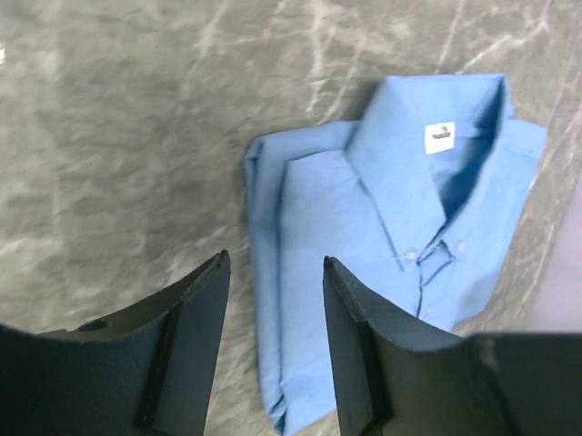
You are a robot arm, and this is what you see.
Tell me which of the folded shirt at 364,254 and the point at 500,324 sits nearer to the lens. folded shirt at 364,254
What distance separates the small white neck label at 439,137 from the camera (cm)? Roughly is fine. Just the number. 24
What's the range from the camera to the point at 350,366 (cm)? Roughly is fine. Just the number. 9
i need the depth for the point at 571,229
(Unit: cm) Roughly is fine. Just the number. 56
